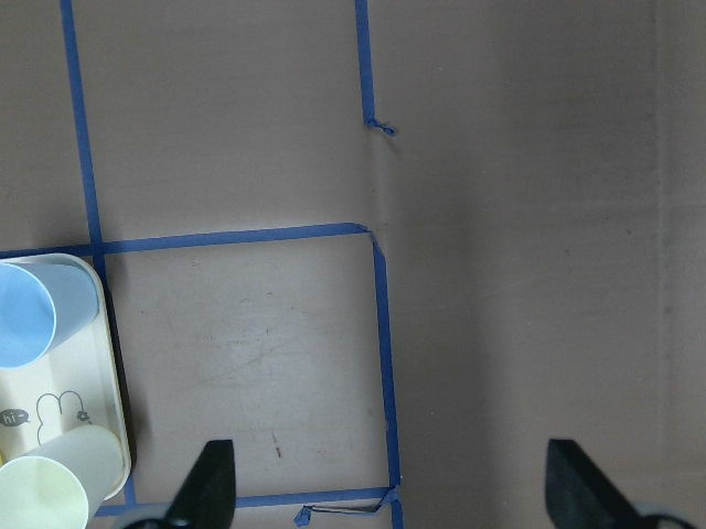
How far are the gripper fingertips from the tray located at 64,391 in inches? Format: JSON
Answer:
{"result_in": 15.8}
